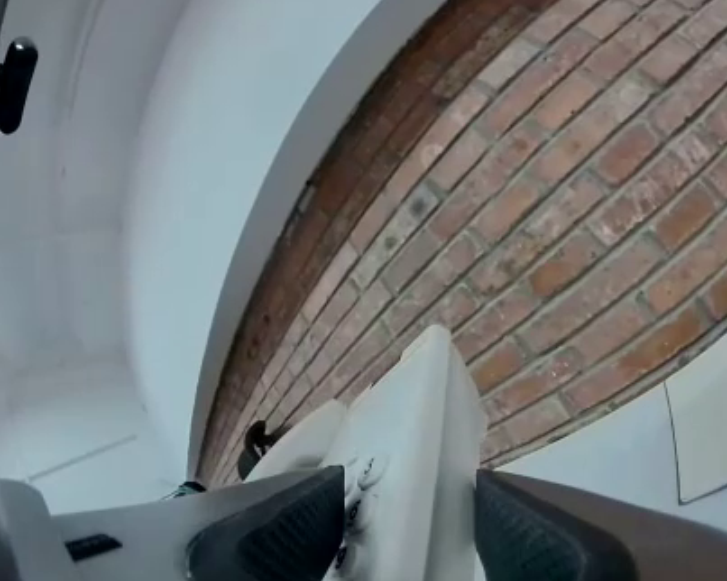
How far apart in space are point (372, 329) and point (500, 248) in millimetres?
299

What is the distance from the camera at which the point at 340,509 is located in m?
0.09

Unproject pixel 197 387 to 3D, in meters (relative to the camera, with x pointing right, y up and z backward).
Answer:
(-0.662, -0.352, -0.966)

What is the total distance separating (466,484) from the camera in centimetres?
8.4

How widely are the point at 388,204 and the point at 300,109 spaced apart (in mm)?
233

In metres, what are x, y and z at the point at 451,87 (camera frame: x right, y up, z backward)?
(0.140, 0.362, -0.419)

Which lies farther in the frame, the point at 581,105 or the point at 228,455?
the point at 228,455

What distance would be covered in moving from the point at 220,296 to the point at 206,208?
0.792 feet

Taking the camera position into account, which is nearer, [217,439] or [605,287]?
[605,287]

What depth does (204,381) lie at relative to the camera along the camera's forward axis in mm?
983

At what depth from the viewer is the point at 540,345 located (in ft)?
1.16

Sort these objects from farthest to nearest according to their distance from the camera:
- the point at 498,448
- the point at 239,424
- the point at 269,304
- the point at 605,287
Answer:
the point at 239,424, the point at 269,304, the point at 498,448, the point at 605,287

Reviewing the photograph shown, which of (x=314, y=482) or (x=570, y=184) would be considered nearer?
(x=314, y=482)

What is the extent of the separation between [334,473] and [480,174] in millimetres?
451

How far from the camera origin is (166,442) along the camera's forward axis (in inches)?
73.89

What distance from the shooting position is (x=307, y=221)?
66.5 centimetres

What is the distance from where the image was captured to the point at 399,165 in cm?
49.6

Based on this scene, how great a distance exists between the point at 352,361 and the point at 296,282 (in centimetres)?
25.6

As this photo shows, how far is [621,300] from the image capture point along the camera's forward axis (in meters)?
0.28

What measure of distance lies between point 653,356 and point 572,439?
6.78 inches

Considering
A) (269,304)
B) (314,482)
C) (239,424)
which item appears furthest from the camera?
(239,424)

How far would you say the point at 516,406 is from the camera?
378 mm

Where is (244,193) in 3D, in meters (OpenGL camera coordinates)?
(-0.255, 0.209, -0.572)
